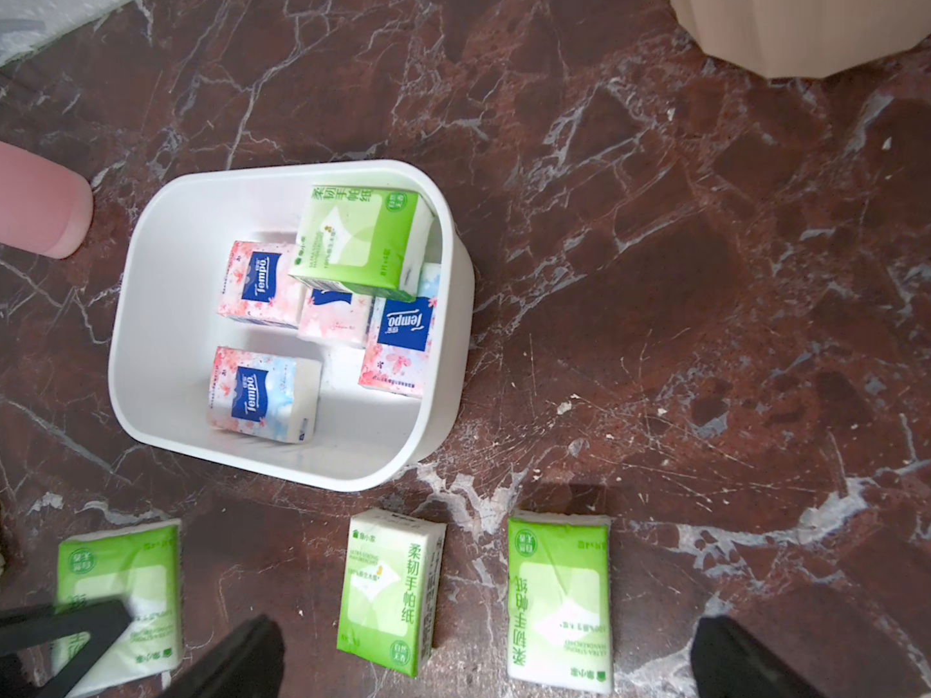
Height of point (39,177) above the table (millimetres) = 42
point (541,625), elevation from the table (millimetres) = 30
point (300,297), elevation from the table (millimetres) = 31
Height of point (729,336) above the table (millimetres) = 0
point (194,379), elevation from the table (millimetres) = 17
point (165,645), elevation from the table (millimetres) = 73
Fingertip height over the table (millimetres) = 158
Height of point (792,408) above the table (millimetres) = 0
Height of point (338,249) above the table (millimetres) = 61
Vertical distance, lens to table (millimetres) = 252
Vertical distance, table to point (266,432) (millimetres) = 30
